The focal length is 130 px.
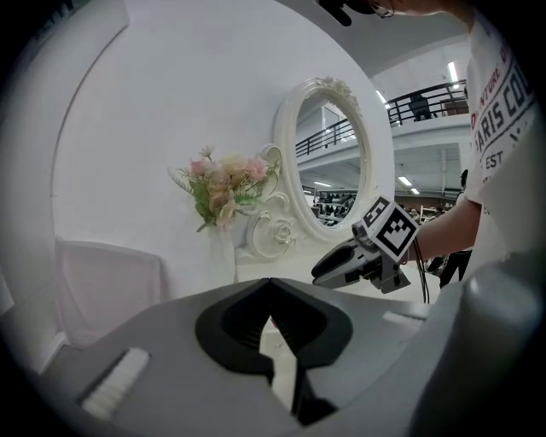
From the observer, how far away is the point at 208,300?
0.216ft

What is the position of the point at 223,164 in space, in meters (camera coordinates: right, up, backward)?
(-0.070, 0.077, -0.175)

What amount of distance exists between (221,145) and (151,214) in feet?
0.83

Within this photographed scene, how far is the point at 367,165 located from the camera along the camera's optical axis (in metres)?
0.53

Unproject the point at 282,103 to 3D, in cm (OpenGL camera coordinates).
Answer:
(3.5, 36.2, -33.1)

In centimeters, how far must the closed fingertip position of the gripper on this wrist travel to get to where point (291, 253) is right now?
29.4

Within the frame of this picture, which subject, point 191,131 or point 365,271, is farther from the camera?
point 191,131

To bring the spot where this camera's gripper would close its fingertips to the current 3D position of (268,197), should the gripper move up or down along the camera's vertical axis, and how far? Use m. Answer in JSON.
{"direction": "up", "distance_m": 0.104}

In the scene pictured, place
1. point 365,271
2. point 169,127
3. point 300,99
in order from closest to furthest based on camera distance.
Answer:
point 365,271 → point 169,127 → point 300,99

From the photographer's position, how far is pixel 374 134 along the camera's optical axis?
0.54 metres

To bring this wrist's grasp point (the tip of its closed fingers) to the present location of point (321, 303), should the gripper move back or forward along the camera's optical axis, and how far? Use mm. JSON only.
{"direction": "back", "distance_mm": 46}

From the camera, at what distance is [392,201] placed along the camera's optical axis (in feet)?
0.47

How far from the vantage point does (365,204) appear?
53.4cm

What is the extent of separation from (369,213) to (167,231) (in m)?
0.45

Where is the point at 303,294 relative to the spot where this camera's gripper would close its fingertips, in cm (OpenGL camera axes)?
(1.2, 0.4, 3.7)

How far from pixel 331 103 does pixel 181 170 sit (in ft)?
2.13

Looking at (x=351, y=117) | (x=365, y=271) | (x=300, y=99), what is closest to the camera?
(x=365, y=271)

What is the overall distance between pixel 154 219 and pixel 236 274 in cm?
25.0

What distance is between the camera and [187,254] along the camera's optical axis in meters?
0.30

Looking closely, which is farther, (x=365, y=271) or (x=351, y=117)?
(x=351, y=117)

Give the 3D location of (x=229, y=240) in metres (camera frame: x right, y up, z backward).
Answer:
(-0.091, -0.051, -0.269)

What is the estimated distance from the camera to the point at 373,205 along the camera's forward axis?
0.641ft

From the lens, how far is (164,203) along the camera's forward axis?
265mm

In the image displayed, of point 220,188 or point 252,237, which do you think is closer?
point 220,188

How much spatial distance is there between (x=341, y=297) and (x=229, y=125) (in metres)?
0.41

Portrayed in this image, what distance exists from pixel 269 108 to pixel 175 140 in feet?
0.95

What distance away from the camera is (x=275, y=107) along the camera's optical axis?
33.9 cm
